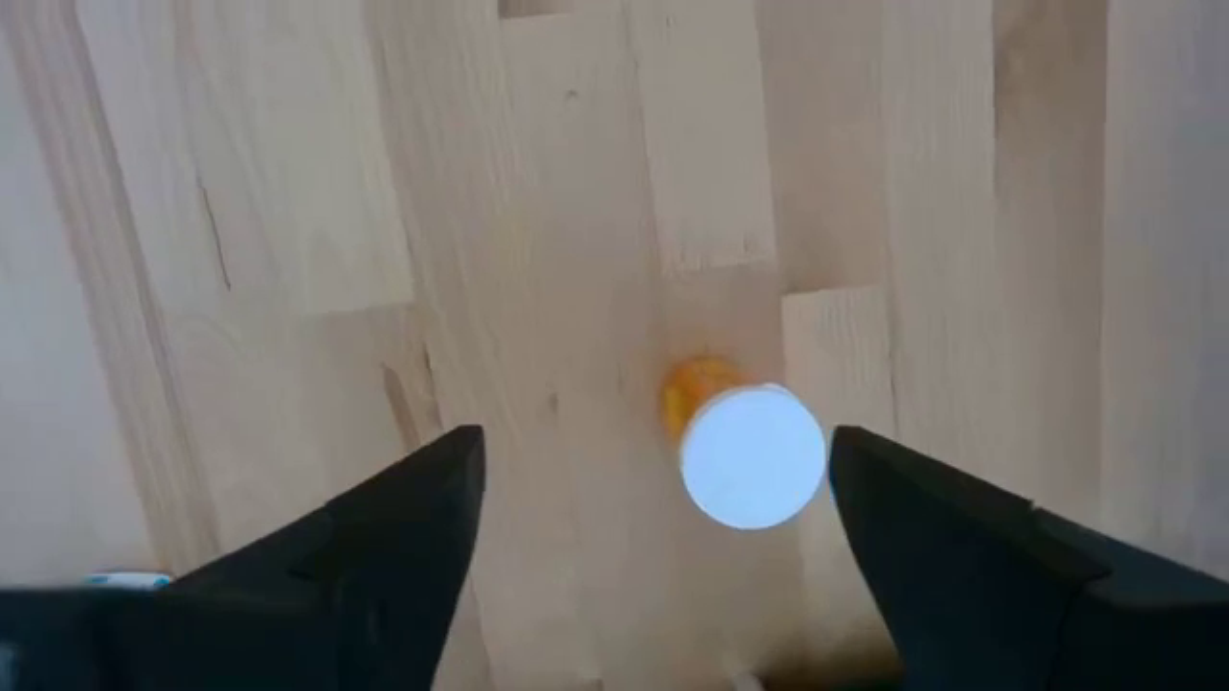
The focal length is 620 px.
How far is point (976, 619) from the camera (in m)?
0.075
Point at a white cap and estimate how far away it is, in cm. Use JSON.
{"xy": [753, 452], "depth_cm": 18.5}
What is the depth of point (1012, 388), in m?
0.260
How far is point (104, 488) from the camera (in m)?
0.242
